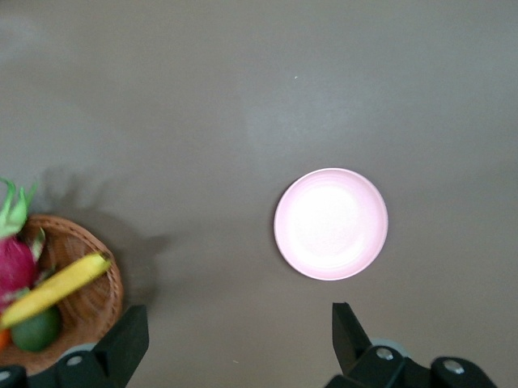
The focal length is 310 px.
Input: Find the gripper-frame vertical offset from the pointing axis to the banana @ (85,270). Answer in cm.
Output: It's 8.1 centimeters down.
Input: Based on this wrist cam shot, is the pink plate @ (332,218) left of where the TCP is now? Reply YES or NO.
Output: NO
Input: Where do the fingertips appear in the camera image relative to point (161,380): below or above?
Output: The fingertips appear above point (161,380) in the camera image.
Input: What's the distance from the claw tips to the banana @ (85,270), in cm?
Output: Looks like 37.4 centimeters.
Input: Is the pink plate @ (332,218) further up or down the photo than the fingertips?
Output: In the photo, the pink plate @ (332,218) appears further up.
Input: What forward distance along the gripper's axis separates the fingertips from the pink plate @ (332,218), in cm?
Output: Something like 39.2 centimeters.
